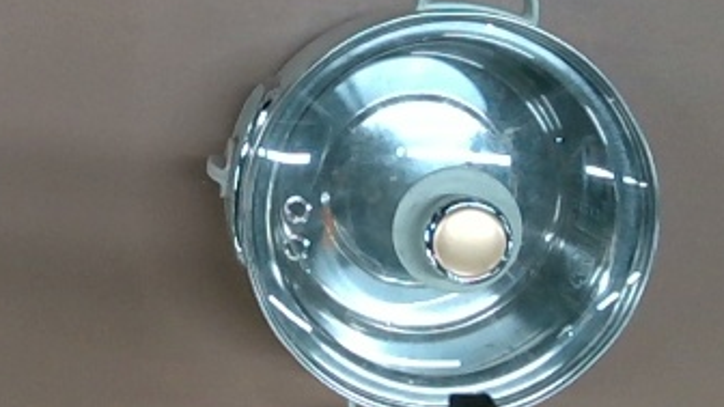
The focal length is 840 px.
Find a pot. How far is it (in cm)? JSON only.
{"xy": [440, 190], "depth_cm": 44.1}
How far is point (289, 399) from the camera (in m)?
0.623
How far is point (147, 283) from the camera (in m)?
0.619
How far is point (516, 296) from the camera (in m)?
0.552
